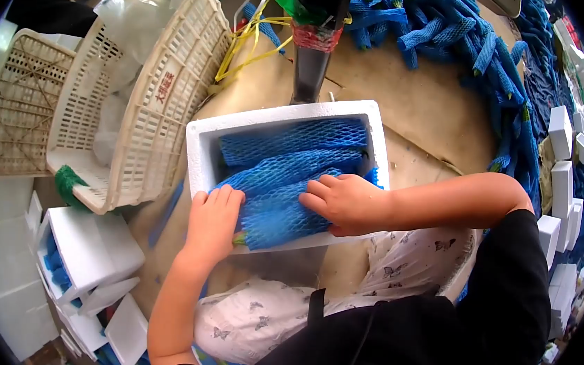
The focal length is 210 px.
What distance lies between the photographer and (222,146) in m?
0.373

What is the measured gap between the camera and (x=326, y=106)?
0.333m

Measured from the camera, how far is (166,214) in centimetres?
53.0

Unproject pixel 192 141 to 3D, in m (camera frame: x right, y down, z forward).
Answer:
(-0.169, -0.069, 0.330)

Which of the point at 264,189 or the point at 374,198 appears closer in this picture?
the point at 374,198

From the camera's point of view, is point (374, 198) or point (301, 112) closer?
point (374, 198)

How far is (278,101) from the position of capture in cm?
59.1

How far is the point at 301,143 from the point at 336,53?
40.7 centimetres

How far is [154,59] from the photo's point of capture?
0.299 metres

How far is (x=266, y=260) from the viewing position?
55.1cm

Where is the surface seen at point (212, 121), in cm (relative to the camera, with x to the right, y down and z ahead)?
(-13.2, -10.2, 33.0)

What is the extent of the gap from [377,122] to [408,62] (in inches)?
16.49

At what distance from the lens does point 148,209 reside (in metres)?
0.550

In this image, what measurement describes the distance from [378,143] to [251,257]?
433mm

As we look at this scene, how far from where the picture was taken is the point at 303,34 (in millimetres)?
217

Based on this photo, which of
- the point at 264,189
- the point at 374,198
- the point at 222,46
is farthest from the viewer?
the point at 222,46

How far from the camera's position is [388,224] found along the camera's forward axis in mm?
258

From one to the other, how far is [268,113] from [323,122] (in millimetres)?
93

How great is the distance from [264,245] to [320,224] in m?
0.091

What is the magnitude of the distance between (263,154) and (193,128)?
132 millimetres

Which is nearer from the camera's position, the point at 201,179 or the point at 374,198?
the point at 374,198

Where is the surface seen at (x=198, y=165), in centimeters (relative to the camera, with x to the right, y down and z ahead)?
(-15.6, -2.8, 33.2)

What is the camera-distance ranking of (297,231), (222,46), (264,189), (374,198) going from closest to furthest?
(374,198), (297,231), (264,189), (222,46)
